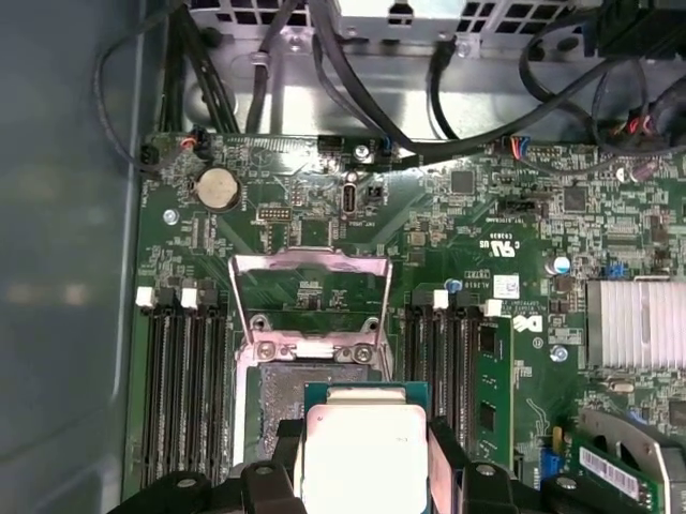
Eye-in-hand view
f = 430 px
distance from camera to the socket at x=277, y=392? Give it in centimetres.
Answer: Relative to the camera, the socket at x=277, y=392 sits at a depth of 20.1 cm.
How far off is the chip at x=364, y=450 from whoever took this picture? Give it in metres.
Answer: Looking through the camera, the chip at x=364, y=450 is about 0.145 m away.
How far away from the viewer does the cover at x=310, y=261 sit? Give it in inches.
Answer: In camera coordinates, the cover at x=310, y=261 has a depth of 8.2 in.
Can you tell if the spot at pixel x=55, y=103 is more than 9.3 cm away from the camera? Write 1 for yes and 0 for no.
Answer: 1
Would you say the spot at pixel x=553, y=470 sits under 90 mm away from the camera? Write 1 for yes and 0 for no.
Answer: 0
